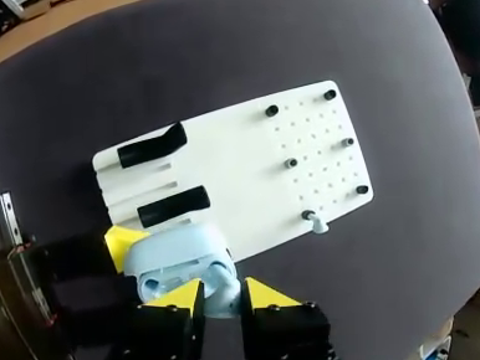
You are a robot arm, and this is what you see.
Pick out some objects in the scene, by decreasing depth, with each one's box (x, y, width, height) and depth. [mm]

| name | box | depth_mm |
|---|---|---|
| white pegboard | [93, 81, 280, 180] | 278 |
| black cylinder | [117, 123, 71, 45] | 238 |
| black cylinder | [137, 186, 73, 42] | 234 |

